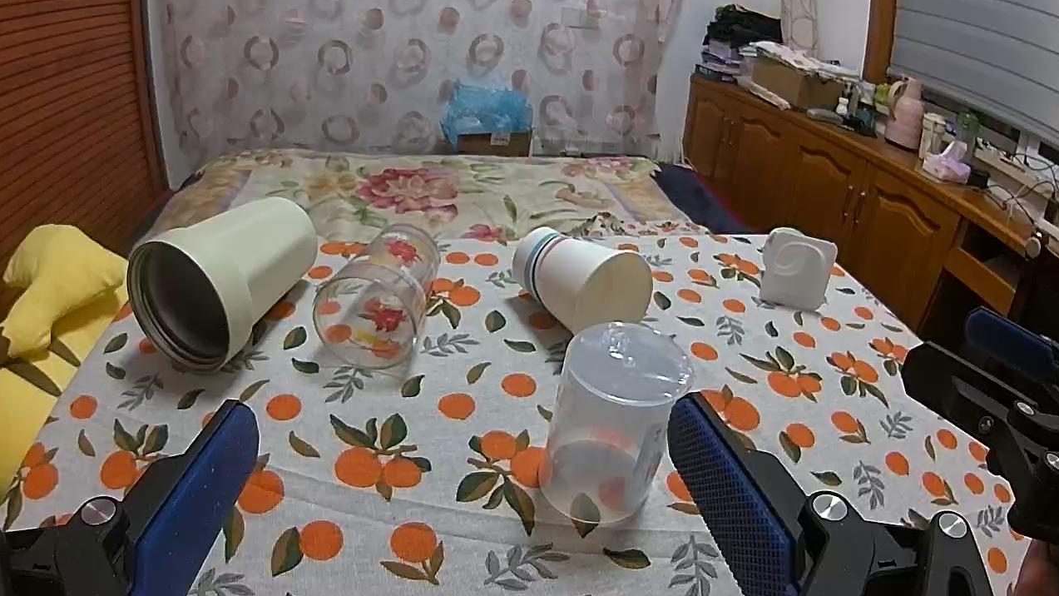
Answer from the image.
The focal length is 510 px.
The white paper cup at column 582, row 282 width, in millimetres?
Around 58mm.
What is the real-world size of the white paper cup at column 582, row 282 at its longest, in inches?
Around 3.9in.
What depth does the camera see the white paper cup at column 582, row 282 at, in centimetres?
Around 30.2cm.
